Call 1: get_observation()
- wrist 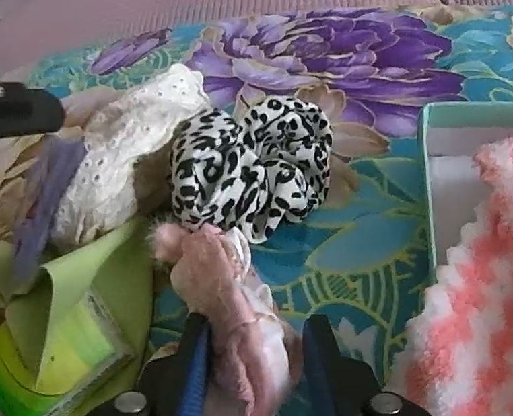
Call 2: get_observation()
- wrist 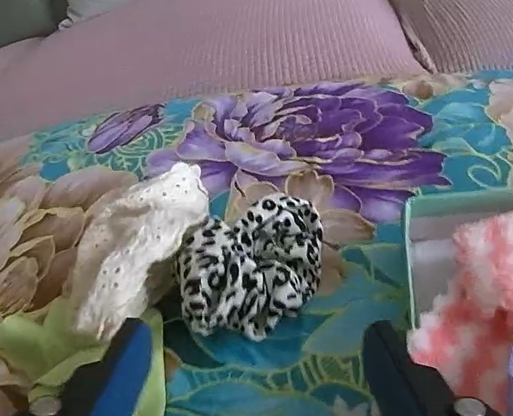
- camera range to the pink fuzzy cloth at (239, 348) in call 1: 4.5 inches.
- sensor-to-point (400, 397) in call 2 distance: 3.3 inches.
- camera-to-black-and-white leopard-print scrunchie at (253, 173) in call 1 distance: 6.0 inches.
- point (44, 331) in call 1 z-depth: 5.4 inches.
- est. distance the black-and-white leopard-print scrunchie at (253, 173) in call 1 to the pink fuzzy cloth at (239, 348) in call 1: 2.6 inches.
